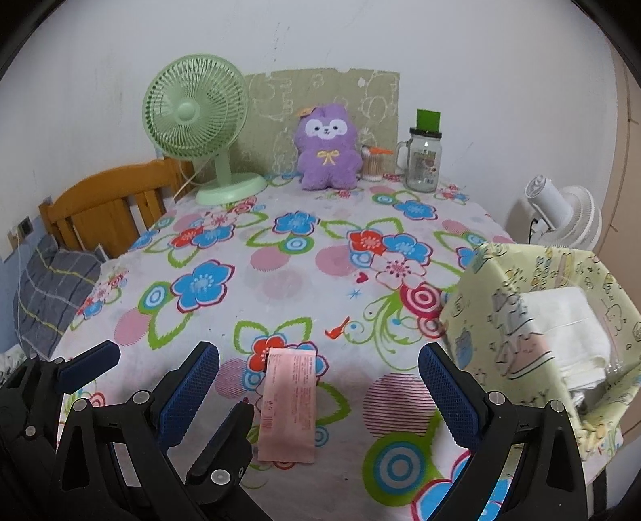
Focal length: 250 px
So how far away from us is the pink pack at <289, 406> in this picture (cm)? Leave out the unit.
15.4
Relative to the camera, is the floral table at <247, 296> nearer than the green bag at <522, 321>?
No
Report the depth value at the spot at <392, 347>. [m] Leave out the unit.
0.204
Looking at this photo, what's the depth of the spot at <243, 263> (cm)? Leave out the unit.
31.4
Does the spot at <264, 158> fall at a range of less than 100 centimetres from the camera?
Yes
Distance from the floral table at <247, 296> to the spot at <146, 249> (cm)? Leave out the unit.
25.4
